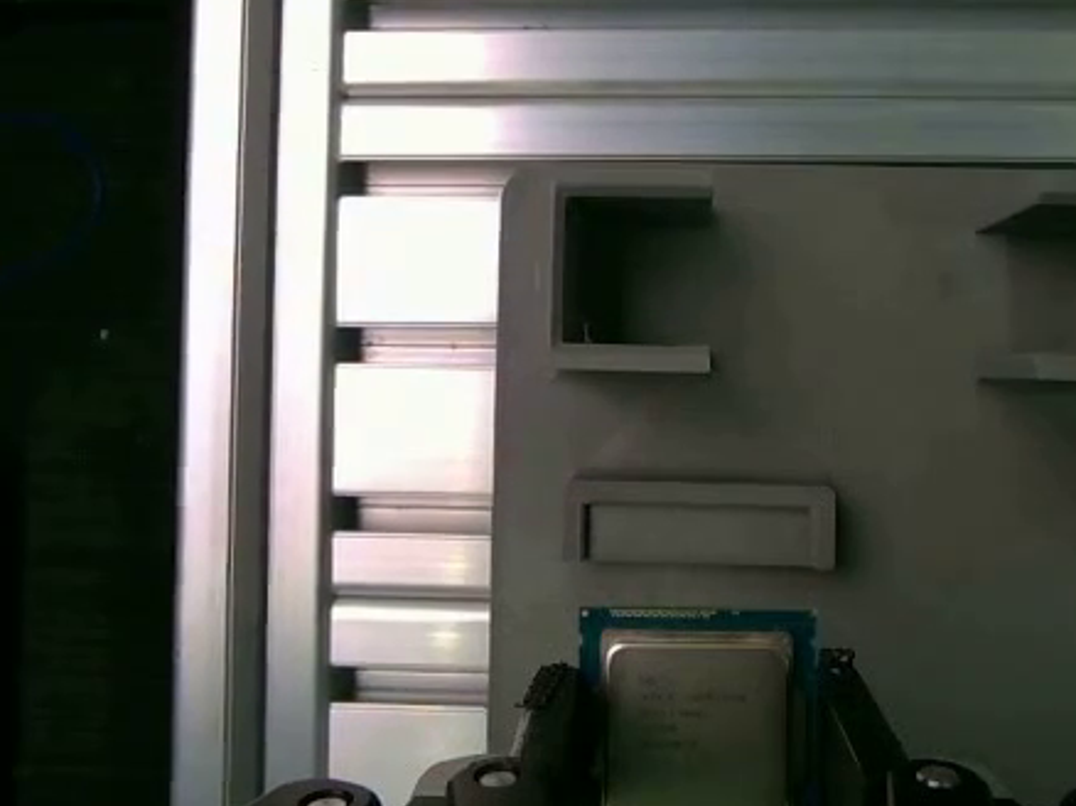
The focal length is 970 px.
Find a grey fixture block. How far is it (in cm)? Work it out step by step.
Location: (708, 524)
Edges: (570, 519), (835, 527)
Apparent size = √((835 - 570)² + (527 - 519)²) = 265 px
Real size ≈ 5.7 cm
Distance from the camera = focal length × real size / apparent size = 970 × 5.7 / 265 = 20.9 cm
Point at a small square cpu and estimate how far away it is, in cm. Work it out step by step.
Location: (703, 689)
Edges: (605, 726), (809, 726)
Apparent size = 809 - 605 = 204 px
Real size ≈ 3.1 cm
Distance from the camera = focal length × real size / apparent size = 970 × 3.1 / 204 = 14.7 cm
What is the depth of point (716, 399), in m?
0.22
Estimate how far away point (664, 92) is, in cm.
23.2
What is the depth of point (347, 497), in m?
0.23
